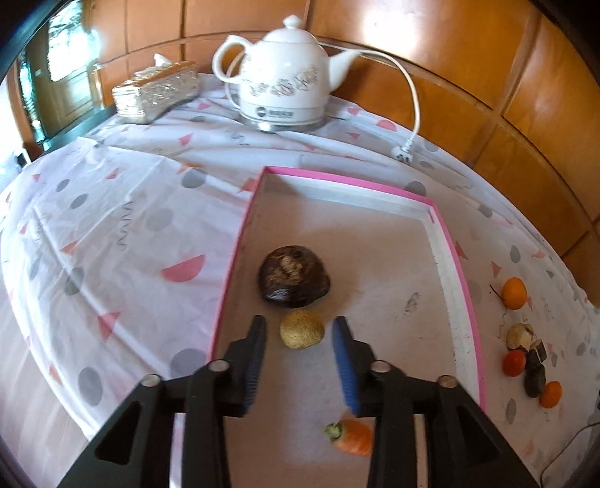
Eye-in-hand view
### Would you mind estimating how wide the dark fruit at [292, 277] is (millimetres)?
46 mm

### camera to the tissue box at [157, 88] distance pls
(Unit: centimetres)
28.2 cm

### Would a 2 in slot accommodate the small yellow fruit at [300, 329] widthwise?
yes

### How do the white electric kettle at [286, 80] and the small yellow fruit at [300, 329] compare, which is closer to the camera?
the small yellow fruit

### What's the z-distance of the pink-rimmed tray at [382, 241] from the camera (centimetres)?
20.7 cm

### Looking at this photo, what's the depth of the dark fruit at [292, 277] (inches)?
5.7 in

